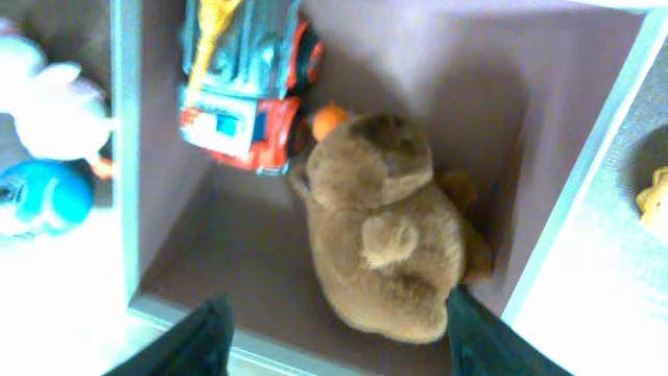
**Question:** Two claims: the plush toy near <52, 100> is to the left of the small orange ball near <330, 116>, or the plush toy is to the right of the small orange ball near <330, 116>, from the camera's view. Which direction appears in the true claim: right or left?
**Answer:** left

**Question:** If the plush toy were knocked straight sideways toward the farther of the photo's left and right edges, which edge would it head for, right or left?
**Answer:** right

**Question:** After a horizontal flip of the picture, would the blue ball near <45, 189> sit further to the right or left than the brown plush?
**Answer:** right

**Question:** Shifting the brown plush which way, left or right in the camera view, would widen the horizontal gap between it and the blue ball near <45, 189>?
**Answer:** right

